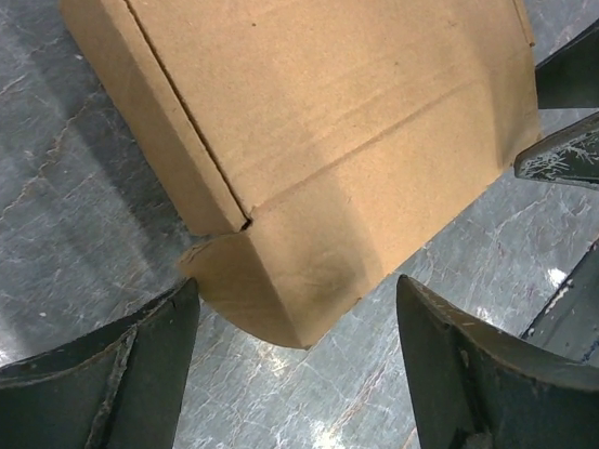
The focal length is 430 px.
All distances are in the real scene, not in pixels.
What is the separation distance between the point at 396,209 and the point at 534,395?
0.357ft

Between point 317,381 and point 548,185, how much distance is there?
226 mm

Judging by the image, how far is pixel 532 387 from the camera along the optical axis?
0.060 m

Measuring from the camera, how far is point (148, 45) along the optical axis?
11.7 centimetres

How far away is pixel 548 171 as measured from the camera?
19.2 centimetres

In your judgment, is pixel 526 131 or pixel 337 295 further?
pixel 526 131

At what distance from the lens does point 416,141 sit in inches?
6.54

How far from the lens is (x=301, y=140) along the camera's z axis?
0.138 metres

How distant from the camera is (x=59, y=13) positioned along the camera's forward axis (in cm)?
15.1

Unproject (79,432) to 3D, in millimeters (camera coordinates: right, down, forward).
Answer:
(-37, 35, 71)

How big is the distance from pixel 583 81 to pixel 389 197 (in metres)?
0.145

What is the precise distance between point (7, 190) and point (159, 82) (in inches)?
2.75

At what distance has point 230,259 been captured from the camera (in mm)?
140

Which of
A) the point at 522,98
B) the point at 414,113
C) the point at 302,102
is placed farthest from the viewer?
the point at 522,98

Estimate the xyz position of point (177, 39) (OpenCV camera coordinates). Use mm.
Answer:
(-34, -52, 119)

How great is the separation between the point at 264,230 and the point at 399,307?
0.177 ft

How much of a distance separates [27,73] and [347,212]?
0.120 metres

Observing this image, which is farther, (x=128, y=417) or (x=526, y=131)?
(x=526, y=131)

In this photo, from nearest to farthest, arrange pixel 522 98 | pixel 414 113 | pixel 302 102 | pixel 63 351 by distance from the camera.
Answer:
pixel 63 351 → pixel 302 102 → pixel 414 113 → pixel 522 98

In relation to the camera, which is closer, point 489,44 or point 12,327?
point 12,327

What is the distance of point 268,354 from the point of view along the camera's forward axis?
7.34 inches

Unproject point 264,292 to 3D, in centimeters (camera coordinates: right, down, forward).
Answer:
(-1.1, 2.2, 13.9)

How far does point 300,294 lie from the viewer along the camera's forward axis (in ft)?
0.460
